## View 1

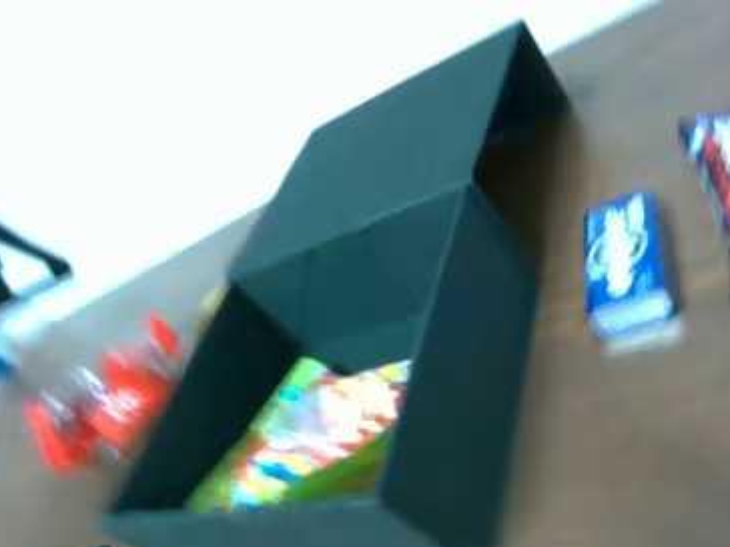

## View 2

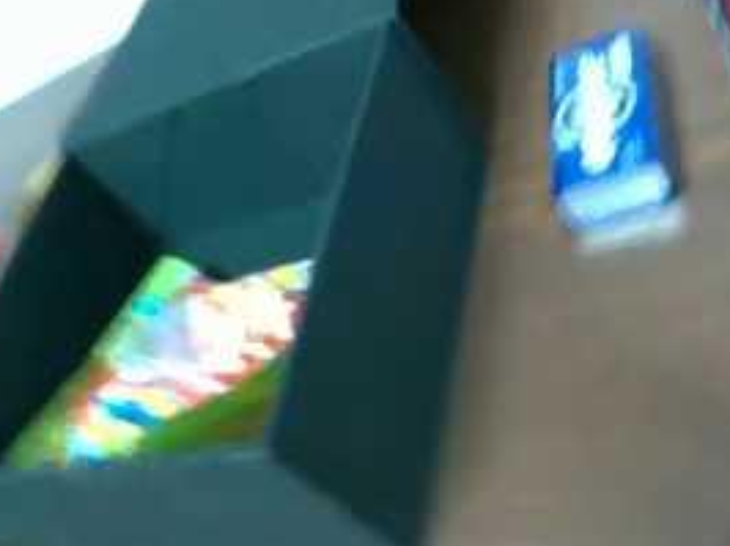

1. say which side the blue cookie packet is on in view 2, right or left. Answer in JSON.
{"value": "right"}
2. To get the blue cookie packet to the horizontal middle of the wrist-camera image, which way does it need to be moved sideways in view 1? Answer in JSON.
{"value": "left"}
